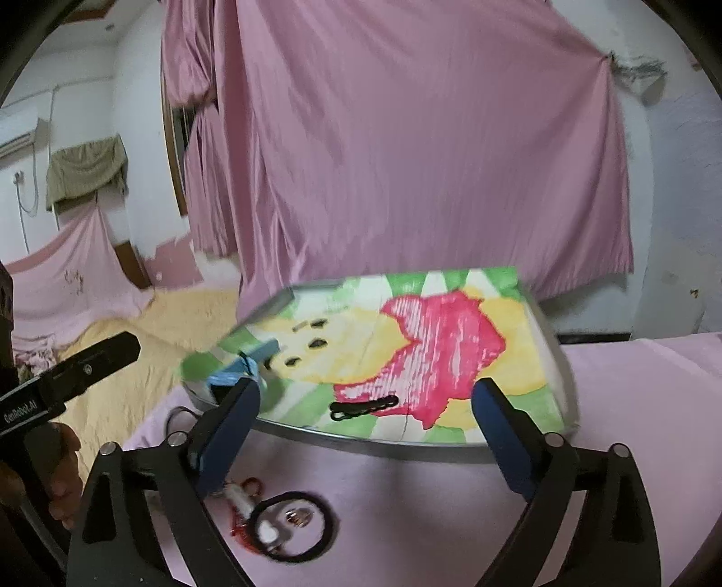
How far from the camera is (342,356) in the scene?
29.8 cm

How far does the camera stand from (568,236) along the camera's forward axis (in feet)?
2.442

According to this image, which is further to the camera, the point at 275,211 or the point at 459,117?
the point at 275,211

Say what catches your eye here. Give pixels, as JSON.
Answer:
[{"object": "small black chain", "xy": [363, 407]}]

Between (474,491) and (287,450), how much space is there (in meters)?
0.144

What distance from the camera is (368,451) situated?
0.172 metres

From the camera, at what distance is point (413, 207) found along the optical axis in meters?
0.899

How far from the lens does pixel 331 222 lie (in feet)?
3.130

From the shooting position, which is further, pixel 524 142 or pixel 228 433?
pixel 524 142

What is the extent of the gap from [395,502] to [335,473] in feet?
0.163

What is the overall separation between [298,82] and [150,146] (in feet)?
4.756

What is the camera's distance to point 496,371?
230 mm

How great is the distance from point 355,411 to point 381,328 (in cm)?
13.4

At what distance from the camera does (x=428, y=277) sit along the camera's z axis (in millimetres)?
367

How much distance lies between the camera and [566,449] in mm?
57

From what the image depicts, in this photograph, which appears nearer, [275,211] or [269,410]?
[269,410]

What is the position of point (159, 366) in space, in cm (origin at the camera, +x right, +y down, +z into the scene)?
(-76.6, 23.1, 81.8)

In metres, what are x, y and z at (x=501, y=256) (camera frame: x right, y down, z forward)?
(0.482, -0.168, 0.874)
